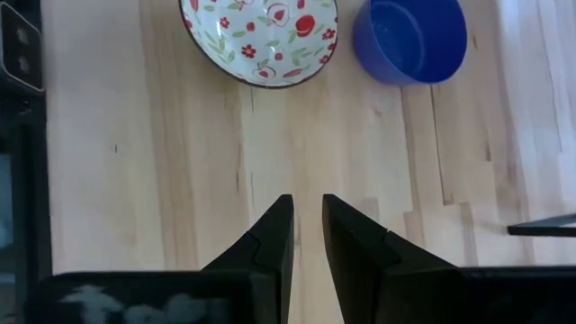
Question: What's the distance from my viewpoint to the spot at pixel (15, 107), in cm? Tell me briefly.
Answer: Relative to the camera, the spot at pixel (15, 107) sits at a depth of 19.6 centimeters.

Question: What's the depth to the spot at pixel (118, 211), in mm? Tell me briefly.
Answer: From the lens, the spot at pixel (118, 211) is about 217 millimeters away.

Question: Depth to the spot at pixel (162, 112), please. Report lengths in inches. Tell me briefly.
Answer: From the viewpoint of this photo, the spot at pixel (162, 112) is 9.2 inches away.

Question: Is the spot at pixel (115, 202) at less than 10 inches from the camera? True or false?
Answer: True.

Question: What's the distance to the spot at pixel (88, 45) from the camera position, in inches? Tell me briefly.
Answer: The distance from the camera to the spot at pixel (88, 45) is 8.6 inches.

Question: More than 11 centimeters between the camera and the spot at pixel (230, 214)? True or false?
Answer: True.

